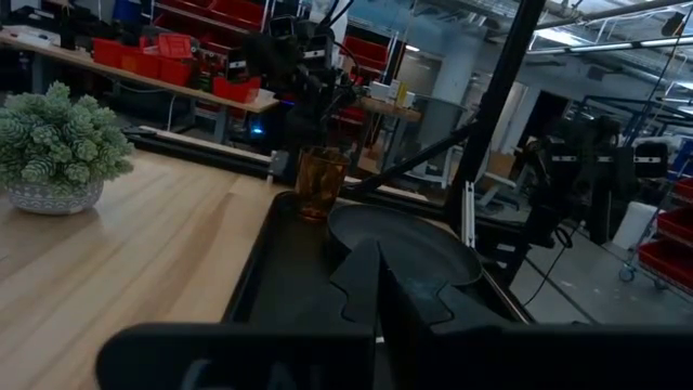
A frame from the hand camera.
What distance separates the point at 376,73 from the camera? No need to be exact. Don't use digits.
twelve feet
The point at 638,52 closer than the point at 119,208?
no
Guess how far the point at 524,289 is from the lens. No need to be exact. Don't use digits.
eight feet
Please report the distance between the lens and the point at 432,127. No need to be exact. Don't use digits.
eight feet
